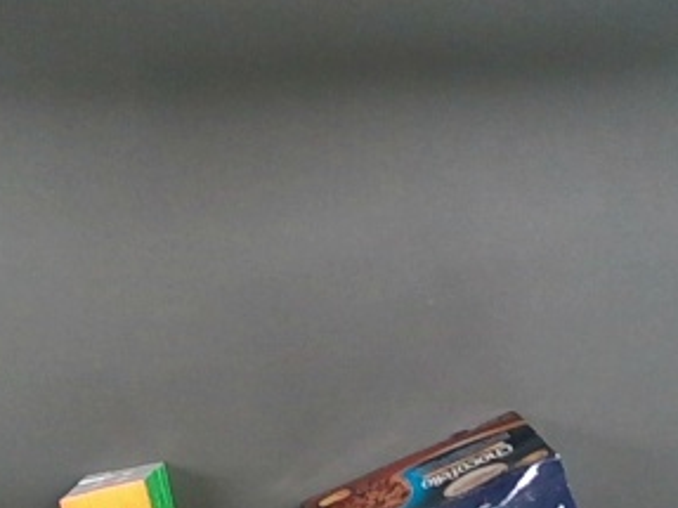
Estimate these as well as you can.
If I drew a straight line from the spot at (22, 452) to the spot at (492, 464), how long would it be? I need it in meters.
=> 0.311m
If I drew a straight line from the spot at (296, 487) to the spot at (55, 476), how long would it be? I need it in meters.
=> 0.162m
If I drew a straight line from the spot at (577, 8) to the spot at (268, 478), how long would it be? I need it in meters.
=> 0.370m
Say whether the spot at (22, 452) is located less than 0.89m from the camera that shot this. Return a boolean.
=> true
